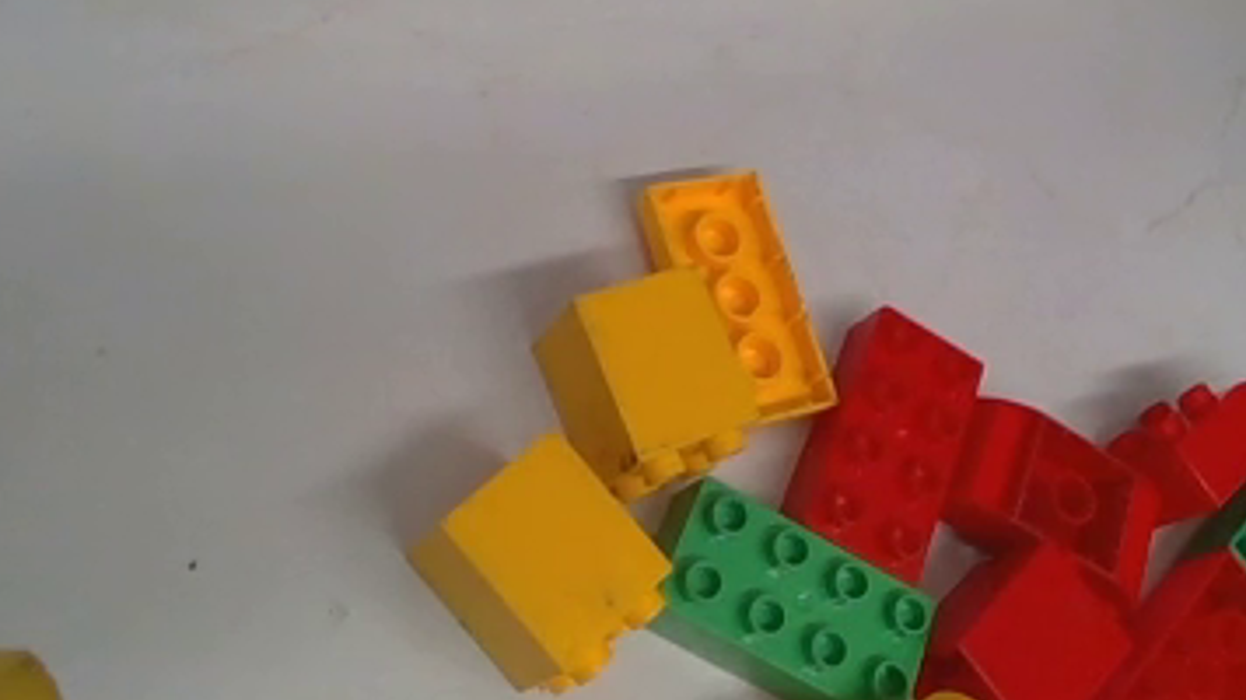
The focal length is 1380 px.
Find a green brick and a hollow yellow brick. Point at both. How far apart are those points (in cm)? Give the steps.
Green brick: at (771, 603), depth ≈ 29.8 cm
Hollow yellow brick: at (652, 393), depth ≈ 29.5 cm
Offset across the image ≈ 5.3 cm
Depth offset = 29.8 - 29.5 = 0.3 cm
Straight-line distance = √(offset across the image² + depth offset²) = √(5.3² + 0.3²) = 5.3 cm
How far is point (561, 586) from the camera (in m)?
0.270
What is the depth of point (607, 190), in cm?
34.7
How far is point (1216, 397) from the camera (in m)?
0.367
